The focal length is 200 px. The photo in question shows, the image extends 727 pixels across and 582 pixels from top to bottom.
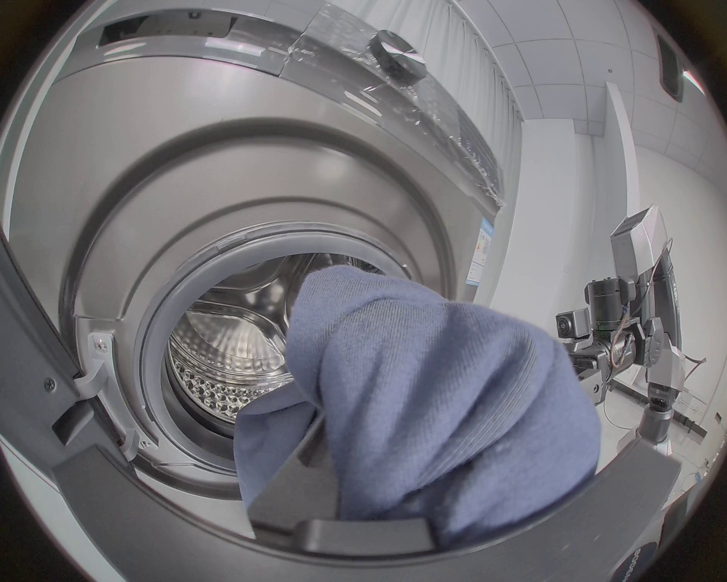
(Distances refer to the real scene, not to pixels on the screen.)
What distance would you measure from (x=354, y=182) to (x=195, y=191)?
0.375 feet

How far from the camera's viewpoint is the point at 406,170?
161mm

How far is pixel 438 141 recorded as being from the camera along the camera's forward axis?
0.541 feet

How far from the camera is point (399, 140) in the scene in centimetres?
14.4

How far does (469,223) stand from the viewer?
0.816ft

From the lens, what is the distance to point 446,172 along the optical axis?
0.620 ft

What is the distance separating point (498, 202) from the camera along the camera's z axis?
27.6 centimetres

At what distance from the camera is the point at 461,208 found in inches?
8.91

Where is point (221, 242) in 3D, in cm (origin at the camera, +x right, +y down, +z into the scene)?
(-9.0, -3.0, 10.6)

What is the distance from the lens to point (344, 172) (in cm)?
13.9

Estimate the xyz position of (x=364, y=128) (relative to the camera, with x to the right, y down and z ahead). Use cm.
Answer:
(0.1, -12.5, 12.5)

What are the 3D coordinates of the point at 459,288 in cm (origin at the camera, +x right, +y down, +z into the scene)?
(14.7, -0.3, 28.4)

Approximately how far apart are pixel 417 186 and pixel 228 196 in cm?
16.3

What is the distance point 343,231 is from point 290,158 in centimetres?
6.7

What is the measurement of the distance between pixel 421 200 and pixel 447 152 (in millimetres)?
67

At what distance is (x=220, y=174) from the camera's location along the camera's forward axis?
9.3 cm

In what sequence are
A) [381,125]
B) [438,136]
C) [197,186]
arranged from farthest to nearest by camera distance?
[438,136]
[381,125]
[197,186]

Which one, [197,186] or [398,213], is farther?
[398,213]

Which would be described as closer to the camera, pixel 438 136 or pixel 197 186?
pixel 197 186

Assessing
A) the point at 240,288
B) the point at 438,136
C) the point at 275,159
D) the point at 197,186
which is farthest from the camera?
the point at 240,288

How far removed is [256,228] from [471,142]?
274 mm

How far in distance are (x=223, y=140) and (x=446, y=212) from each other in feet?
0.726

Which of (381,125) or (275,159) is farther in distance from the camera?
(381,125)
